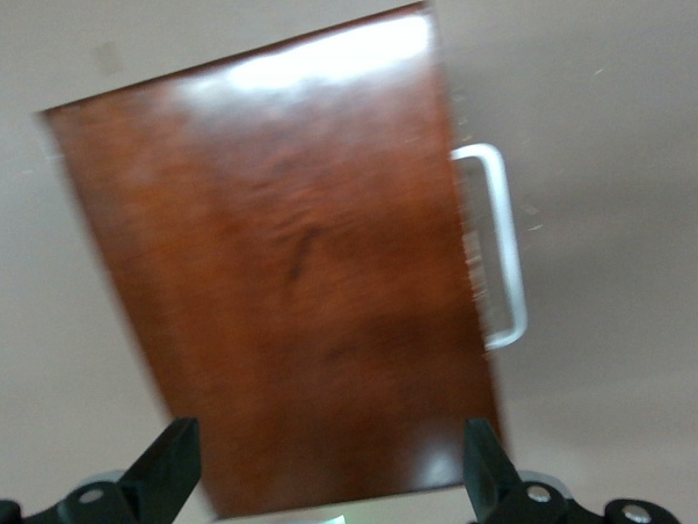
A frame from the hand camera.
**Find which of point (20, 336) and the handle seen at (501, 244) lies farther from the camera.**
Point (20, 336).

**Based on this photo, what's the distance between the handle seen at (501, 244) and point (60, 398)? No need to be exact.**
24 inches.

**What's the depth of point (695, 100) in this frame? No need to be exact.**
17 inches.

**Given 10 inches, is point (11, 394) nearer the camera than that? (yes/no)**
No.

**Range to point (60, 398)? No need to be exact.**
24 inches.

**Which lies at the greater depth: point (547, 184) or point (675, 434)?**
Point (675, 434).

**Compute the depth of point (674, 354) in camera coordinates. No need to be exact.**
20 inches.

